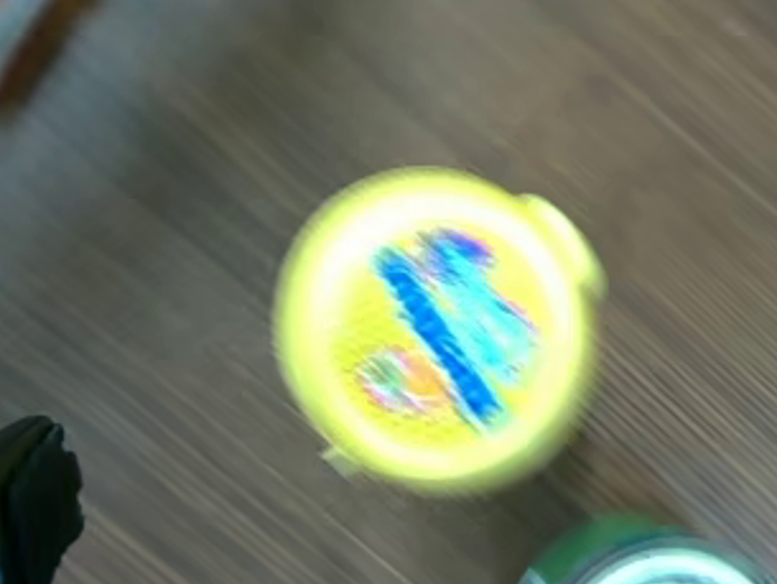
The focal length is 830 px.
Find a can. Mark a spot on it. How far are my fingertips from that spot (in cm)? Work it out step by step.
Where the fingertips would meet: pixel (480, 463), depth ≈ 9.5 cm
Can: pixel (444, 281), depth ≈ 14.3 cm
Ahead = object depth − fingertip depth = 14.3 − 9.5 = 4.8 cm
Right of the fingertips ≈ -0.7 cm
Down from the fingertips ≈ -1.5 cm
Distance = √(ahead² + right² + down²) = √(4.8² + (-0.7)² + (-1.5)²) = 5.1 cm
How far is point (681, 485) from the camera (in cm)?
24.6
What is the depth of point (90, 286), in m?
0.22
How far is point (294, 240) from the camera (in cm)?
23.2
